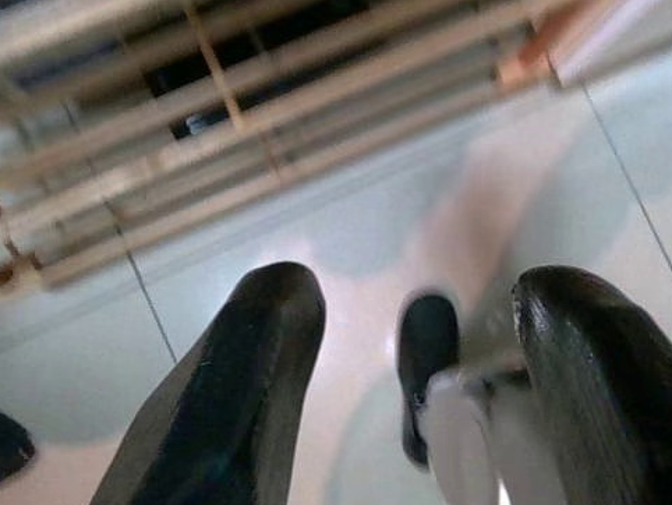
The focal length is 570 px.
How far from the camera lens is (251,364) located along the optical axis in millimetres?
70

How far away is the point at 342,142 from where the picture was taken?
63.2 centimetres

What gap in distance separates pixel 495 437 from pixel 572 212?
1.393ft

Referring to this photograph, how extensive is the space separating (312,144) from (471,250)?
0.218 metres

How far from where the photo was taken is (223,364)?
70mm

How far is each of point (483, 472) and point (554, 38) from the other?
19.16 inches

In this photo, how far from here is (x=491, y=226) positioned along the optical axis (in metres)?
0.648

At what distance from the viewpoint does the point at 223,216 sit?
2.107 ft

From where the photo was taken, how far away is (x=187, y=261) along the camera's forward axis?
652 millimetres

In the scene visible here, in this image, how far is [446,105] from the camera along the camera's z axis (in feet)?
2.066

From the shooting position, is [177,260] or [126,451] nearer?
[126,451]

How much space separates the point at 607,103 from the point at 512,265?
215 millimetres

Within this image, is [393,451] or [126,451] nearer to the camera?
[126,451]

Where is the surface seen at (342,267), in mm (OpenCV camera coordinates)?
(8, 16, 654)

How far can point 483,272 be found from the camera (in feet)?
2.145

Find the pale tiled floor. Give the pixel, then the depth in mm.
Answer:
(342, 249), 651 mm

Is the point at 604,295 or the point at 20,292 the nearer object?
the point at 604,295

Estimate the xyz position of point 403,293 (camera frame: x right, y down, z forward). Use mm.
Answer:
(78, 47, 654)
